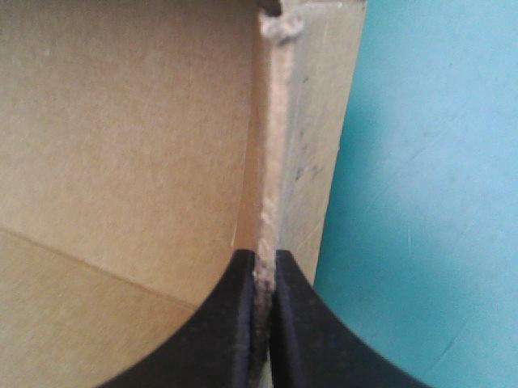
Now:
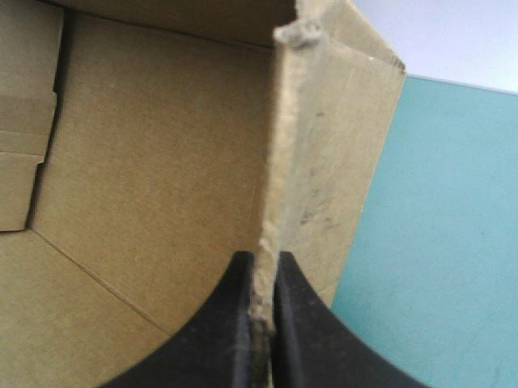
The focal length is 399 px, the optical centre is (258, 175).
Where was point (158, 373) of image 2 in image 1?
on the gripper
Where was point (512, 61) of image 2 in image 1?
out of view
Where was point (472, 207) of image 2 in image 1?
out of view
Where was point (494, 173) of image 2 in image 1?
out of view
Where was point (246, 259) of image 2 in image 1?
on the gripper
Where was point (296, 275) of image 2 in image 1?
on the gripper
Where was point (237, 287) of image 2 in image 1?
on the gripper
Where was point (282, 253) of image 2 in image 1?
moved
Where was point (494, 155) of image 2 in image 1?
out of view
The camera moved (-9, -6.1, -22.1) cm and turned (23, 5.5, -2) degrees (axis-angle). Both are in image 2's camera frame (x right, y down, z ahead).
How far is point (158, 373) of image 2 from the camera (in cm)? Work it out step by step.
Same point in image 1: it moves with the camera, so can't triangulate
Estimated depth ≈ 6.2 cm
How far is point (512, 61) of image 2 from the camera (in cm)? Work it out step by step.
Same point in image 1: out of view, so can't triangulate
Estimated depth ≈ 52.8 cm
